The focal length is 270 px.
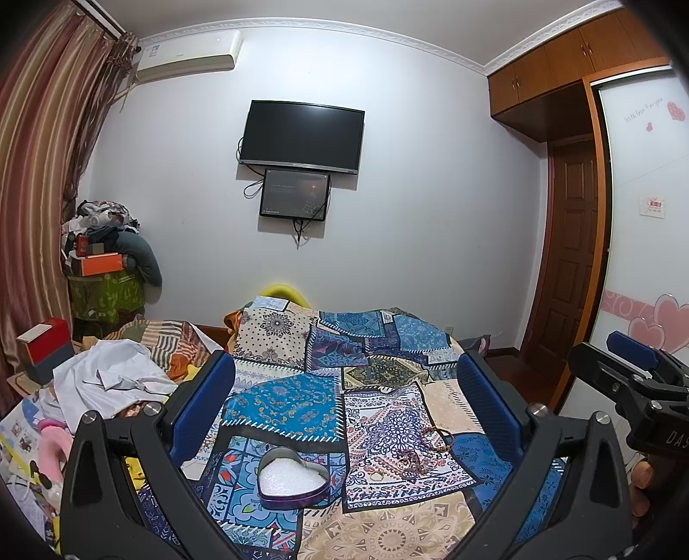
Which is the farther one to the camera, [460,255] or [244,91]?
[460,255]

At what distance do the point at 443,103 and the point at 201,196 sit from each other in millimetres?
1836

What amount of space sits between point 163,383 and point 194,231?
3.778 feet

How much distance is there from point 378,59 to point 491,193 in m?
1.336

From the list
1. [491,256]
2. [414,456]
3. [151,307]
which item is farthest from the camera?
[491,256]

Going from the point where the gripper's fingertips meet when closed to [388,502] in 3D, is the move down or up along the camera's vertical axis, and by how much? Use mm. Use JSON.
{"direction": "down", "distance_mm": 230}

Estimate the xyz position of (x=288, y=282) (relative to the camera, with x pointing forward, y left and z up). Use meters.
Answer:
(1.666, 0.360, -0.032)

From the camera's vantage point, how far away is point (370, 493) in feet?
0.800

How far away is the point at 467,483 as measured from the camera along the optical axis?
9.22 inches

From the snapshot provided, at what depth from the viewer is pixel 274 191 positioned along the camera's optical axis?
146.7 cm

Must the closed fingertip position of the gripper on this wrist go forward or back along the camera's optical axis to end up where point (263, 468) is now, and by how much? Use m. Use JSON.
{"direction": "forward", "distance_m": 0.157}

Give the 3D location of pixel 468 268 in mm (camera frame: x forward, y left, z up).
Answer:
(1847, -928, 73)

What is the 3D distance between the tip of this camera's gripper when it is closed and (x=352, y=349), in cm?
76.9

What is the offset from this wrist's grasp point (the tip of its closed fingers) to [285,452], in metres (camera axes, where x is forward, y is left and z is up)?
(0.190, 0.088, -0.222)

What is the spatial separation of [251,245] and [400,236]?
0.967 meters

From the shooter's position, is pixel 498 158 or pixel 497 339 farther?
pixel 497 339

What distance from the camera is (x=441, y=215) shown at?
1733mm

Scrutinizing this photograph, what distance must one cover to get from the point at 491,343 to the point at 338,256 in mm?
1573

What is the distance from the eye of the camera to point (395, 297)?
180.0cm

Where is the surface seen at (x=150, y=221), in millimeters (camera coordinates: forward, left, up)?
(1419, 1323, 382)

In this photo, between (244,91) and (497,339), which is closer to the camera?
(244,91)

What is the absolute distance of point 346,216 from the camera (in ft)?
5.369

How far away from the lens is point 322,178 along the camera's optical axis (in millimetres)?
1497

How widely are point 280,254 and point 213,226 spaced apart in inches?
18.79

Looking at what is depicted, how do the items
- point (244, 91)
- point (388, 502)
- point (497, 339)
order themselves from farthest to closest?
1. point (497, 339)
2. point (244, 91)
3. point (388, 502)

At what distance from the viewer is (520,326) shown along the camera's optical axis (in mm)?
2068

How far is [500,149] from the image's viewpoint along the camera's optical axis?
1.711 m
